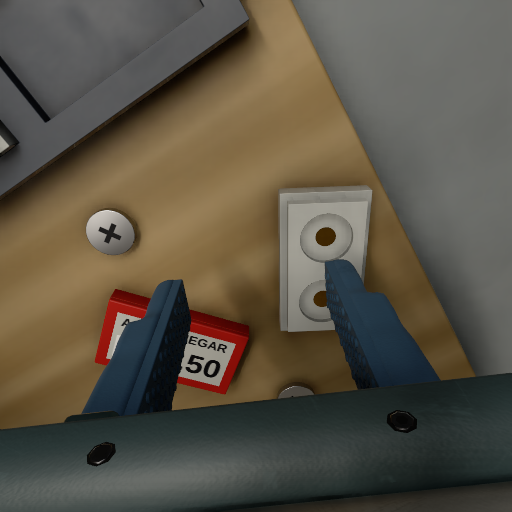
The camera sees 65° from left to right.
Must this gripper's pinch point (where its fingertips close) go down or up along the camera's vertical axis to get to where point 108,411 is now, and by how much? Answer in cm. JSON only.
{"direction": "down", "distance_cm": 2.0}

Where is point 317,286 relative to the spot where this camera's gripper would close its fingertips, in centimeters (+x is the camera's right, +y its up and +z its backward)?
(3.2, -0.1, -4.5)

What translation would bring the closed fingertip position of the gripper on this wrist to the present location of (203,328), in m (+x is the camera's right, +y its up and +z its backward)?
(-0.029, -0.025, -0.057)

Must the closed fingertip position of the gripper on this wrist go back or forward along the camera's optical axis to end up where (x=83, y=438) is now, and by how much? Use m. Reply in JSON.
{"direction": "back", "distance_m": 0.092}

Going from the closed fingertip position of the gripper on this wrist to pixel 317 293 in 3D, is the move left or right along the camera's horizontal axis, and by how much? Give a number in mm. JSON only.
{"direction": "right", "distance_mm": 32}

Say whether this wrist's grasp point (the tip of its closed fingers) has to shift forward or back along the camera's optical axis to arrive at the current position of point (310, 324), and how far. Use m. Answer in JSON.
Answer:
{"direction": "forward", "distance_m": 0.051}

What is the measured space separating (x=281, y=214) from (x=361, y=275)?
0.168ft

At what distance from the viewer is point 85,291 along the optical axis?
0.730ft

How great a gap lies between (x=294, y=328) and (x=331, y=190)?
0.07m

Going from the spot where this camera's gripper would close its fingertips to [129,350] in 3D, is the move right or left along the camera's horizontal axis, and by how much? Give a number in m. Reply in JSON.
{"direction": "left", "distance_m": 0.037}

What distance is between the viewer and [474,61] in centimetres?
19.1

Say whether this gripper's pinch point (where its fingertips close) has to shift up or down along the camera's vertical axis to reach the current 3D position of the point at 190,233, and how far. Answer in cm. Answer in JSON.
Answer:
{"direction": "up", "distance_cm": 2.6}

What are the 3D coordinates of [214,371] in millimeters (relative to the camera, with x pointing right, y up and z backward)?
(-24, -67, -233)

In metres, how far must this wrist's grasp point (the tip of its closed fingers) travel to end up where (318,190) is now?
0.06

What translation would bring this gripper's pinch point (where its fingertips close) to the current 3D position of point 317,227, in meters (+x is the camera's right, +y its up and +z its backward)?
(0.030, 0.028, -0.031)

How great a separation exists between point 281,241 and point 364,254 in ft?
0.14

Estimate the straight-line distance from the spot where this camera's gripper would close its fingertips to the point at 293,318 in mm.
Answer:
56

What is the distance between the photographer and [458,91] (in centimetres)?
19.6

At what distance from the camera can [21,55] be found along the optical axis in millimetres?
161

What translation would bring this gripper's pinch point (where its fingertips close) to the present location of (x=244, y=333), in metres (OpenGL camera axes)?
(-0.007, -0.029, -0.063)
